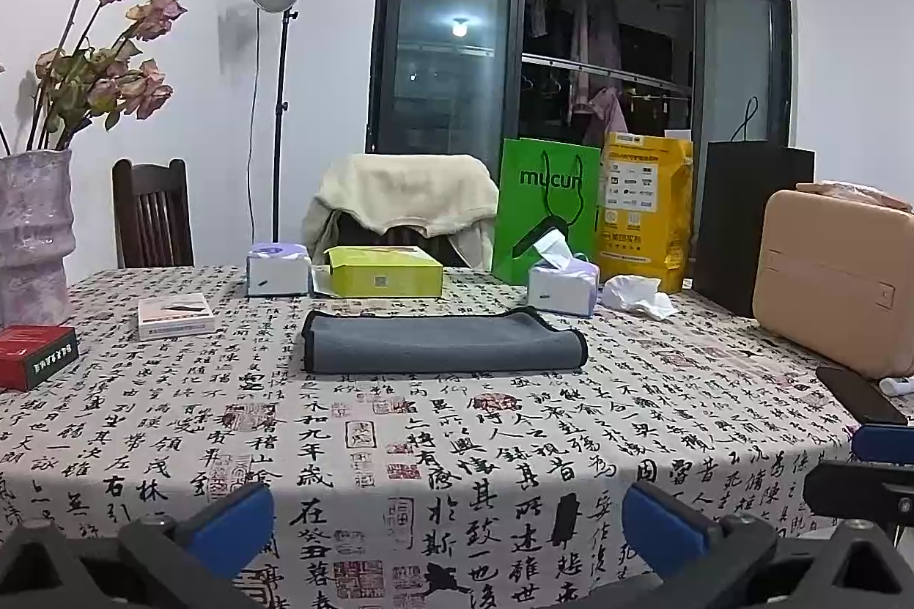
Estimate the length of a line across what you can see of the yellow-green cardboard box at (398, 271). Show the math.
Real size ≈ 17.4 cm
Edge pixels: (330, 271), (443, 271)
Apparent size = 443 − 330 = 113 px
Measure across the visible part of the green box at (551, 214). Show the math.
Real size ≈ 19.2 cm
Edge pixels: (497, 209), (597, 219)
Apparent size = √((597 − 497)² + (219 − 209)²) = 100 px
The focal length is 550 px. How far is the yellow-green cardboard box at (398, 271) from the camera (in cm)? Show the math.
Depth = focal length × real size ÷ apparent size = 550 × 17.4 ÷ 113 = 84.7 cm
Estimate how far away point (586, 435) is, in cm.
43.6
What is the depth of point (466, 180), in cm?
178.3
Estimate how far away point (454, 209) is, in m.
1.799
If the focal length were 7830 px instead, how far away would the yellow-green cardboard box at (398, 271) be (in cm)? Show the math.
Depth = focal length × real size ÷ apparent size = 7830 × 17.4 ÷ 113 = 1205.7 cm
